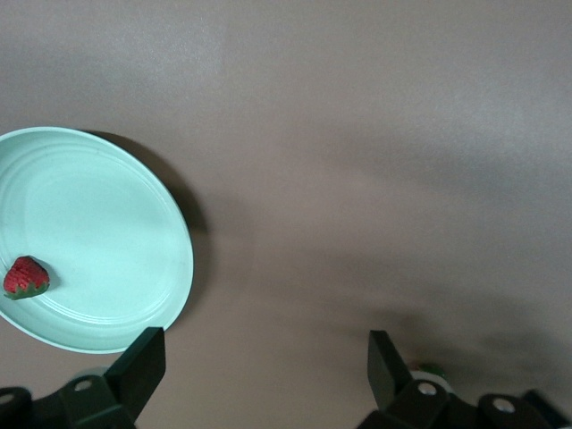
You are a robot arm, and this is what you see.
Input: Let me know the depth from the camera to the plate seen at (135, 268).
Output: 30.3 centimetres.
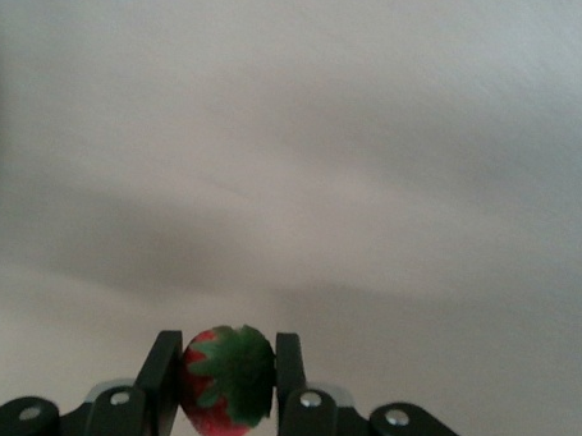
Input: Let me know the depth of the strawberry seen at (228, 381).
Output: 14.4 centimetres.
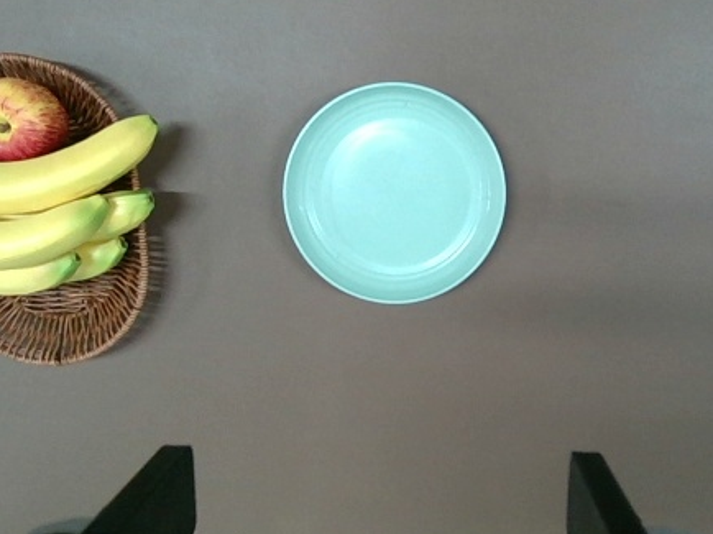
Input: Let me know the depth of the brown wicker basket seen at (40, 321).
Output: 63.9 centimetres.
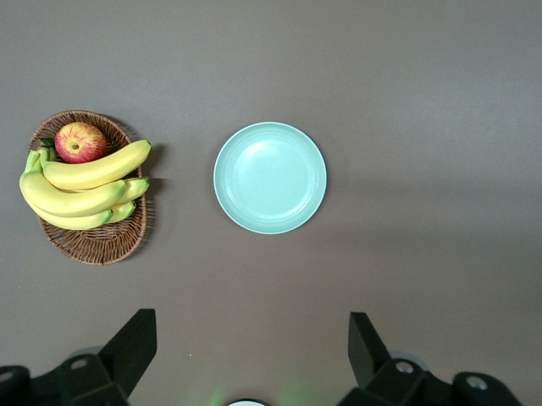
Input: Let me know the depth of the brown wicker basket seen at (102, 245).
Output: 62.3 centimetres.
